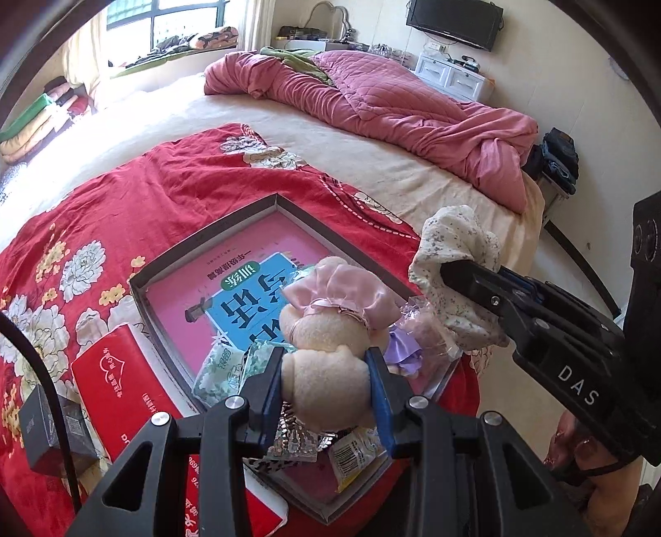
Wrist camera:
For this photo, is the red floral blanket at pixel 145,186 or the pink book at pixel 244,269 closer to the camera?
pink book

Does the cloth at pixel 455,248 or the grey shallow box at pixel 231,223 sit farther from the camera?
grey shallow box

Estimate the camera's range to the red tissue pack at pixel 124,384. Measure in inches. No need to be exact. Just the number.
5

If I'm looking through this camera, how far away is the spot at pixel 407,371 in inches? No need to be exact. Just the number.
7

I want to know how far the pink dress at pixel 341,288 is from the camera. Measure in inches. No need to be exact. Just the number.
5

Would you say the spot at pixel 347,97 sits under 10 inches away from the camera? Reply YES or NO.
NO

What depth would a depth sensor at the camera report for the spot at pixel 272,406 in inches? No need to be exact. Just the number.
3

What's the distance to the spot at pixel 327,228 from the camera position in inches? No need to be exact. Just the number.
12

